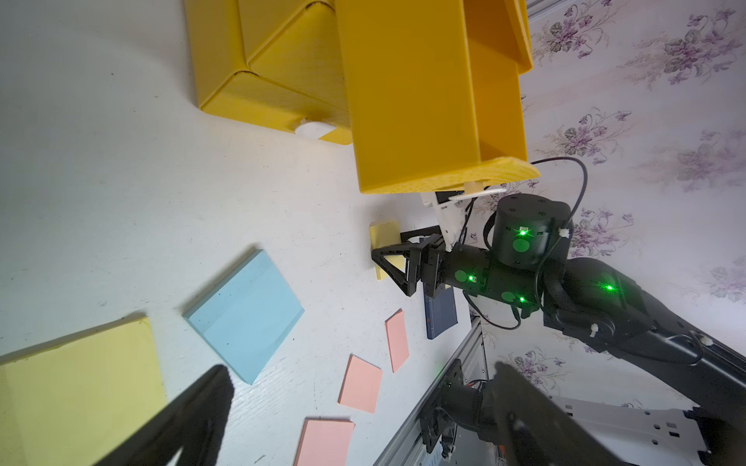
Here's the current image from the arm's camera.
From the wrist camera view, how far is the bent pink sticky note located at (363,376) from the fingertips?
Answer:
28.8 centimetres
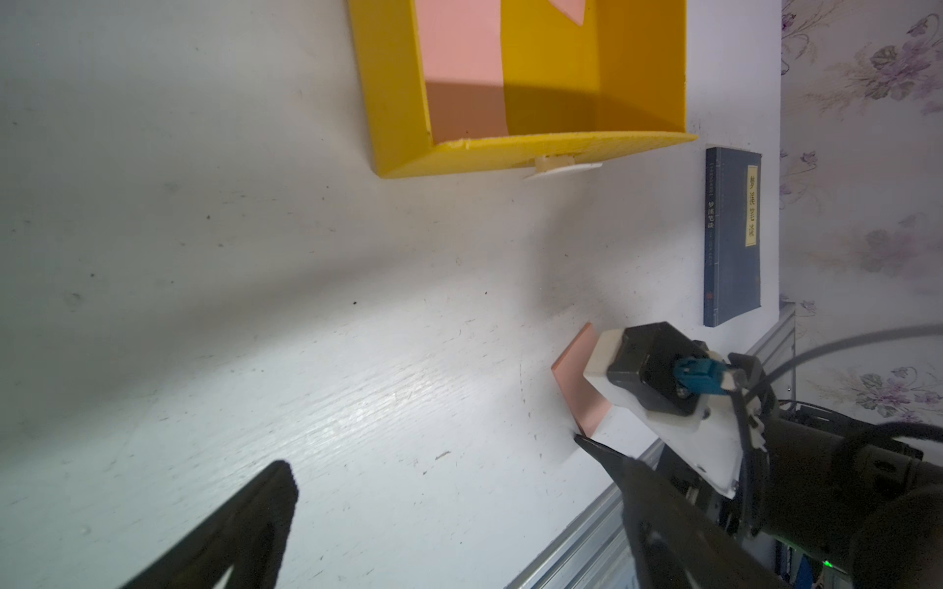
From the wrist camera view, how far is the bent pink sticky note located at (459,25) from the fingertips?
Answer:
20.4 centimetres
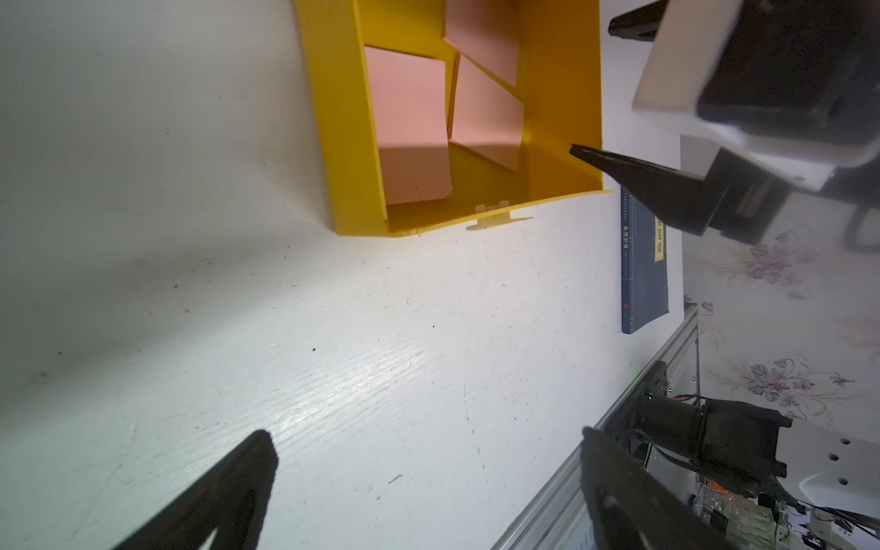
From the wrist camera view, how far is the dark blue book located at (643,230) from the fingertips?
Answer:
43.6 centimetres
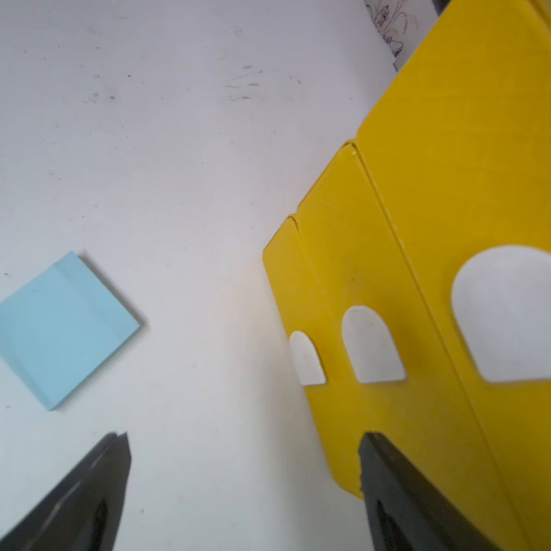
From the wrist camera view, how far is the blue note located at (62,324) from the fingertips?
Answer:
18.3 centimetres
